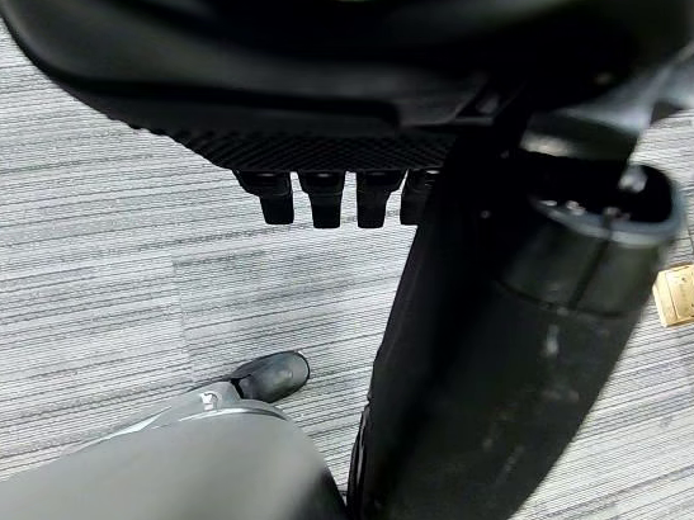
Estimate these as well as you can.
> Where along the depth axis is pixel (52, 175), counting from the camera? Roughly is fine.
57 cm.
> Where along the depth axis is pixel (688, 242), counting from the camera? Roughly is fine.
75 cm.
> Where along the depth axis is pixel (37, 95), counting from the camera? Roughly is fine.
59 cm.
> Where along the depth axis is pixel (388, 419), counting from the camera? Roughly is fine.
7 cm.
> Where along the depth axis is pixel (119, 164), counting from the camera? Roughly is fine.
59 cm.
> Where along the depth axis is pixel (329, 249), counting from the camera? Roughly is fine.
63 cm.
